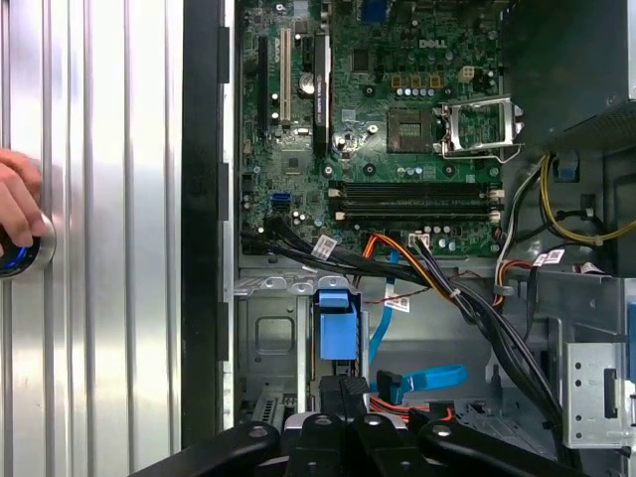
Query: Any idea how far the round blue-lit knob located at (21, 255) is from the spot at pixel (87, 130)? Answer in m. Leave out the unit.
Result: 0.133
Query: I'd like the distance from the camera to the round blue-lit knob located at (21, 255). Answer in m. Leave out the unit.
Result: 0.355
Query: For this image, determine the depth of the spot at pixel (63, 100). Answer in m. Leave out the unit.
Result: 0.384
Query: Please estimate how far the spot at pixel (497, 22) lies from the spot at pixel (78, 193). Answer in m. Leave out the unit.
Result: 0.439
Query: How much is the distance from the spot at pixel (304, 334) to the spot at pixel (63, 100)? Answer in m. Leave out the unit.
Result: 0.346
